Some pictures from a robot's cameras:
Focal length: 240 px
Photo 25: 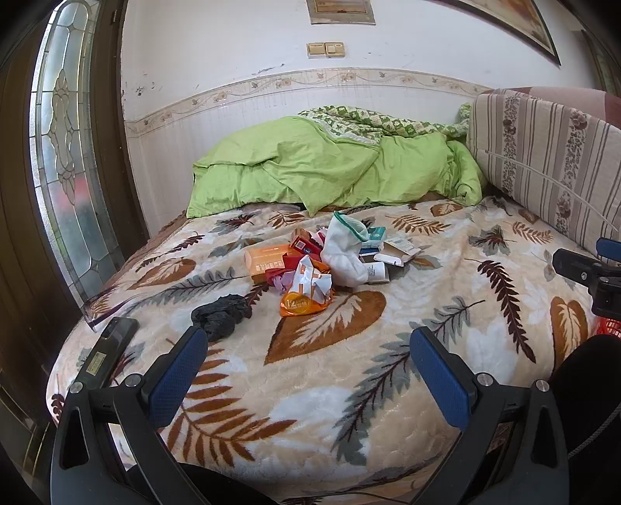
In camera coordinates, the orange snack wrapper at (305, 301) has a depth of 29 cm.
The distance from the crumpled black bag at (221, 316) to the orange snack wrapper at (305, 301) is 10 cm.
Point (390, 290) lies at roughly 33 cm from the camera.
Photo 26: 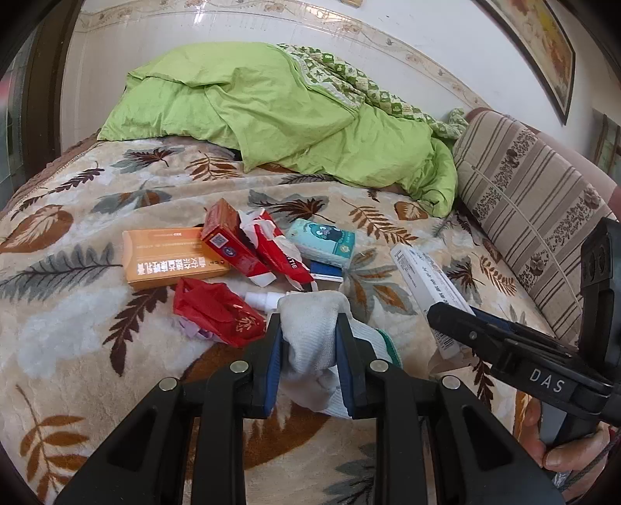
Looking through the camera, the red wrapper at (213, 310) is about 16 cm away.
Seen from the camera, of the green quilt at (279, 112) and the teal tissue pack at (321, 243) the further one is the green quilt.
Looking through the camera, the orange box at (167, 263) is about 19 cm away.
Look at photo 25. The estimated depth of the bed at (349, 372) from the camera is 21 cm.
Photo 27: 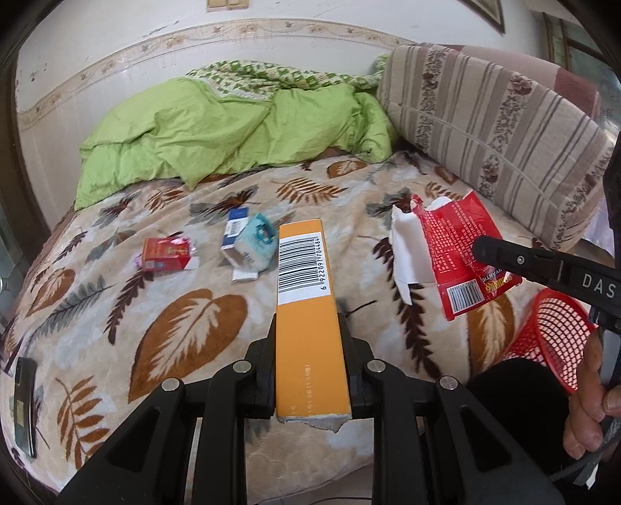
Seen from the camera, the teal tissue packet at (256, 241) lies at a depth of 30 cm.
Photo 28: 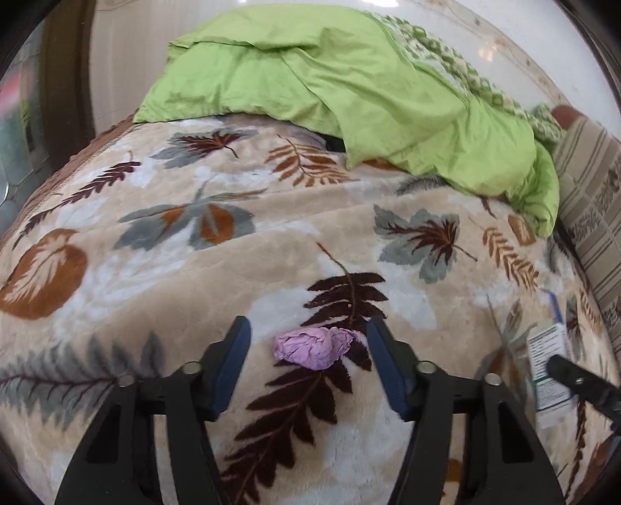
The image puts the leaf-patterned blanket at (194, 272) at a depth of 14 cm.
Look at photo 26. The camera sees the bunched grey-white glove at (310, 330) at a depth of 11 cm.
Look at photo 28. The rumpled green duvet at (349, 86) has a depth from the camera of 30 cm.
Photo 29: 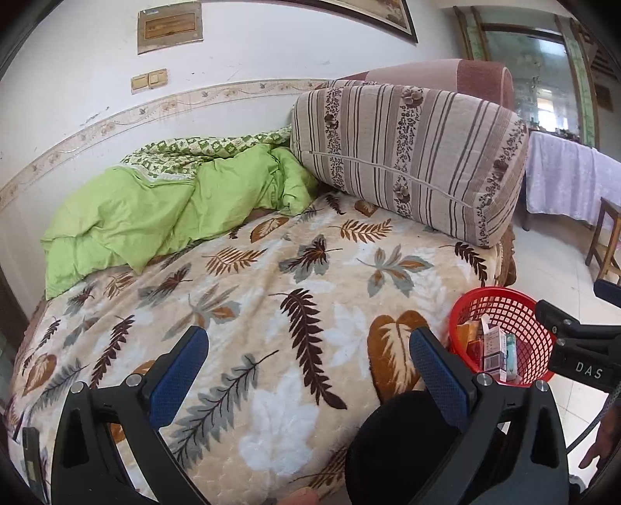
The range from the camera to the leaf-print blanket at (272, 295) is 42 cm.
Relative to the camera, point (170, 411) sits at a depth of 6 cm.
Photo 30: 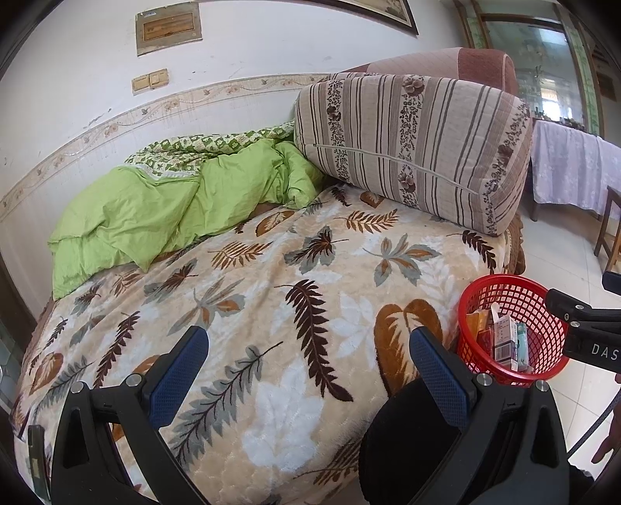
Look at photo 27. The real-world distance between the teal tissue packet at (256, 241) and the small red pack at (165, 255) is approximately 14 cm.
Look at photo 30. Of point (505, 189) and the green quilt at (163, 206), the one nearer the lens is point (505, 189).
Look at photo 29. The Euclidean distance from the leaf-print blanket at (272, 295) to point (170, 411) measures 36 cm.
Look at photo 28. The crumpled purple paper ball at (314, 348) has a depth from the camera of 13 cm.
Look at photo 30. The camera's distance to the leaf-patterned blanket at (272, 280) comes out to 44 cm.
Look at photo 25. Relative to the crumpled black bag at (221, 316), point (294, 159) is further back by 43 cm.
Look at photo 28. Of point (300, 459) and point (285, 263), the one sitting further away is point (285, 263).
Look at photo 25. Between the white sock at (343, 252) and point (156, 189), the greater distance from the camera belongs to point (156, 189).
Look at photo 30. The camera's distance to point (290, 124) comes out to 87 cm.
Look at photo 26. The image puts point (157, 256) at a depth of 18 cm.
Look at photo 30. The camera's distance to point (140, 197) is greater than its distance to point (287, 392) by 35 cm.
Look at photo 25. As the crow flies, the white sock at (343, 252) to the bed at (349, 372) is 16 cm.
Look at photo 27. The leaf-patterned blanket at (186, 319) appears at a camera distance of 24 cm.
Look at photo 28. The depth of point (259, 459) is 9 cm.
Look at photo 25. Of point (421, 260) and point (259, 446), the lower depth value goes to point (259, 446).
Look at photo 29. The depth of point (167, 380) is 7 cm.
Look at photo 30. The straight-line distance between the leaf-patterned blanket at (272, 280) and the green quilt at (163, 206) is 47 cm.
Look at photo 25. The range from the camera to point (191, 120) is 89 cm.
